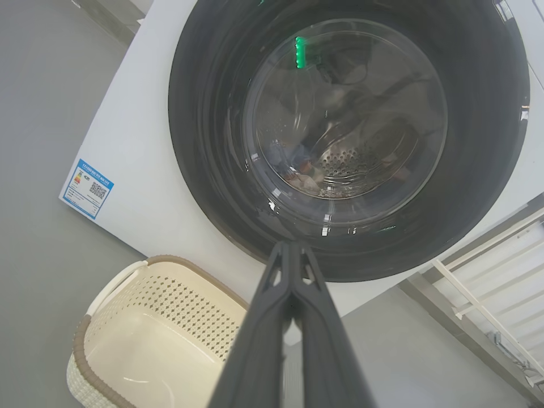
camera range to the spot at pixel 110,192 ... 521 millimeters
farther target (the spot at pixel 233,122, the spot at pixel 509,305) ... The spot at pixel 509,305
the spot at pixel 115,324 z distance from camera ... 493 millimeters
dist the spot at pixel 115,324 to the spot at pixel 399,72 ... 592 millimeters
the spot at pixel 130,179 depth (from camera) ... 501 millimeters
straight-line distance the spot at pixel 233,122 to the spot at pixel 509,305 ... 1662 millimeters
